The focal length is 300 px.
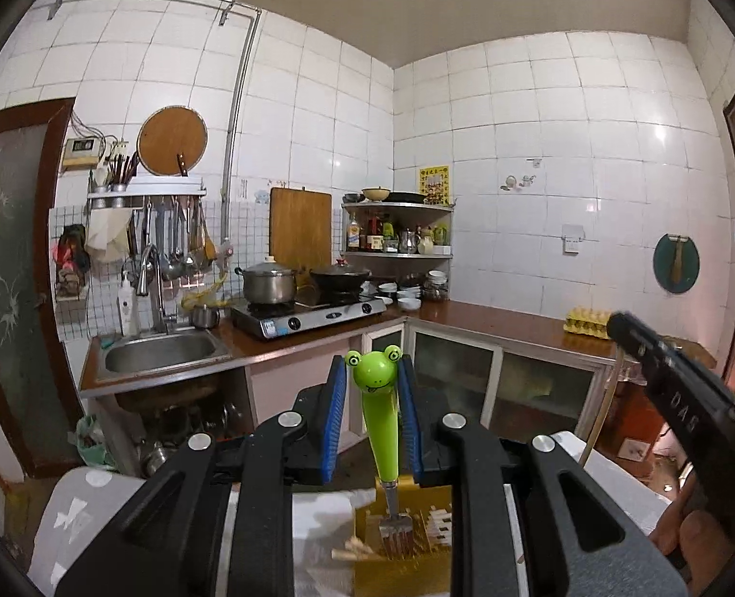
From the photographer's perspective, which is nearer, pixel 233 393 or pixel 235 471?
pixel 235 471

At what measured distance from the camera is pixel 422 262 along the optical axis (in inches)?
81.72

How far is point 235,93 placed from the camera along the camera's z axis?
1.212 metres

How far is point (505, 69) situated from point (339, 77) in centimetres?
118.5

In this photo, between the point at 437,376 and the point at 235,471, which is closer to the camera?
the point at 235,471

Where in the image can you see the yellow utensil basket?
[401, 568]

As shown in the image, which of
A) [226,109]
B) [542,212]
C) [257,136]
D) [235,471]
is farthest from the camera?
[542,212]

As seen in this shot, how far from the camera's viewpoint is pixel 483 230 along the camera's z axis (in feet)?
5.902

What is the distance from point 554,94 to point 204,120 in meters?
2.053

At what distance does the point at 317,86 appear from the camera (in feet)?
5.174

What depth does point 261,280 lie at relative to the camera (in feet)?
3.909

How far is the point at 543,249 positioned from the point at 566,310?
0.394 meters

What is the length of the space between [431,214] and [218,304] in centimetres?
146.5

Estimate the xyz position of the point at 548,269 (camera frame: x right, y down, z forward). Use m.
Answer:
(1.081, -0.168, 1.530)

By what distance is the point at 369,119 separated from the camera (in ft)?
6.430

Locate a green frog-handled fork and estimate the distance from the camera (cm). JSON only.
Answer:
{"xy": [380, 420], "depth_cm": 11.7}

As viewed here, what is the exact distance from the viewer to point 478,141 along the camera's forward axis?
1.704 meters

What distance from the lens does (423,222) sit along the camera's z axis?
6.651ft

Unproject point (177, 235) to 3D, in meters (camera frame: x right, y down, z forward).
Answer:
(-0.878, -0.287, 1.150)
